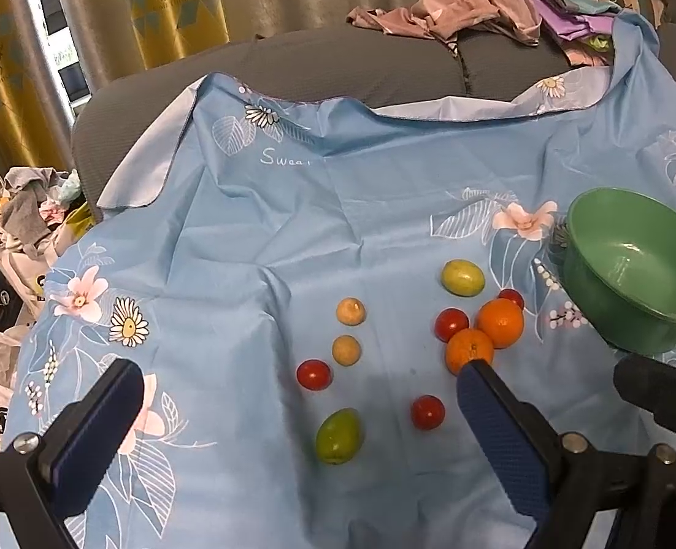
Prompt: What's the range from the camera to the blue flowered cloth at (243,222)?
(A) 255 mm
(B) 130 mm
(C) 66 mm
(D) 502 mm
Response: D

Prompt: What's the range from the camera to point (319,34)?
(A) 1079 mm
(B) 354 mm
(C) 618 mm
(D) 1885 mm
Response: C

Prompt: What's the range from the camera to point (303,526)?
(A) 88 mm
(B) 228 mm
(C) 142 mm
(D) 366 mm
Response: B

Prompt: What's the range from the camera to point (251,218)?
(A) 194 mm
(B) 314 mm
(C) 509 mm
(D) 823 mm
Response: C

